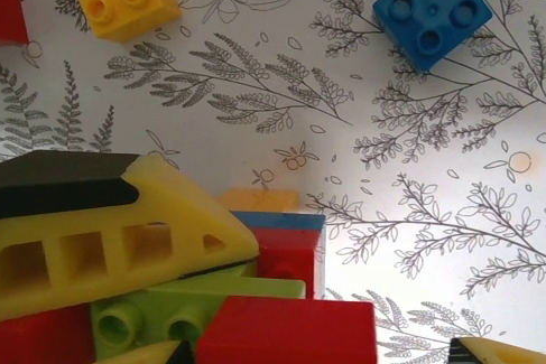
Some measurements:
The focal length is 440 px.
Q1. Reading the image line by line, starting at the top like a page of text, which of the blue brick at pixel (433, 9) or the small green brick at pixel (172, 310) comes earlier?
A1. the blue brick

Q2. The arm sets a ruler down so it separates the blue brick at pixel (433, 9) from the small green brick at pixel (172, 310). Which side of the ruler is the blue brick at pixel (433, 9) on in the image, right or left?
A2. right

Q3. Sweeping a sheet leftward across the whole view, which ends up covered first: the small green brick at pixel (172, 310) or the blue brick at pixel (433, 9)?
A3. the blue brick

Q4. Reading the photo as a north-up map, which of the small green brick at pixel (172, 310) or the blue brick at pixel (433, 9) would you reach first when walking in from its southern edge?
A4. the small green brick

